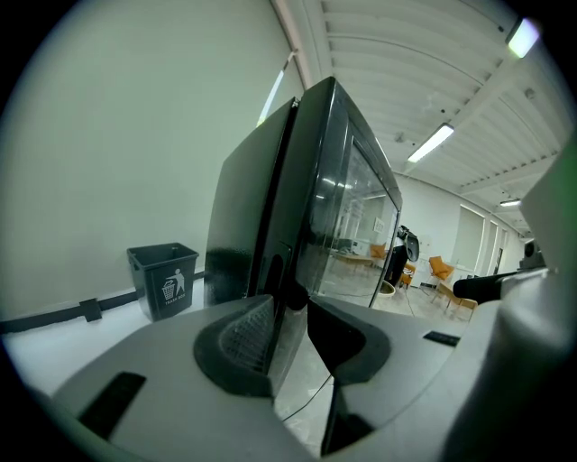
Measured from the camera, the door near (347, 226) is 5.4 inches away.
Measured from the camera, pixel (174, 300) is 17.1 inches away.
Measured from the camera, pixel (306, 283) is 4.3 inches away.
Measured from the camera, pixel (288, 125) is 4.7 inches away.
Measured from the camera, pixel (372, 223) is 6.9 inches away.
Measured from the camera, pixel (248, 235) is 5.6 inches away.
